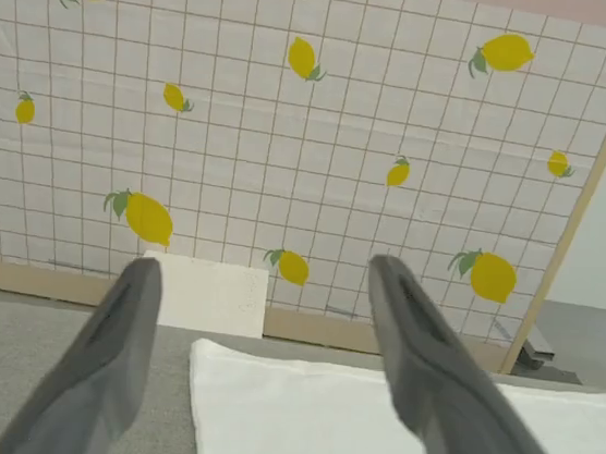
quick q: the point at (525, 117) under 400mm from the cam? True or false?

false

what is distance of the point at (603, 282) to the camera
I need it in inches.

46.8in

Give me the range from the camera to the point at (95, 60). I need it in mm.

785mm

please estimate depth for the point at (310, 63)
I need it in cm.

80.1cm

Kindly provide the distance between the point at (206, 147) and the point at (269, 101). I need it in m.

0.124m

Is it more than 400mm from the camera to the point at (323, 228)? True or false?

true

